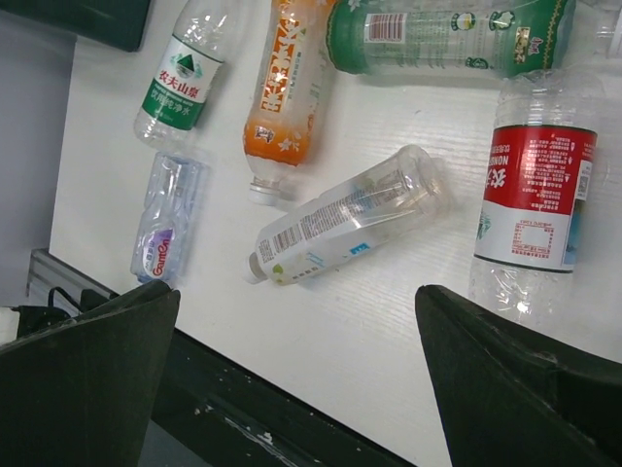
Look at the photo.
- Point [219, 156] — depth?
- It's roughly 50.2 centimetres from the lens.
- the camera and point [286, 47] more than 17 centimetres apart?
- yes
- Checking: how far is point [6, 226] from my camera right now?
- Estimated at 71.8 centimetres.
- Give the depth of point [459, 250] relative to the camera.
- Somewhere near 35.0 centimetres.
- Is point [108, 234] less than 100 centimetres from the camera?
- yes
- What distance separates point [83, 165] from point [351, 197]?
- They're about 53.4 centimetres apart.
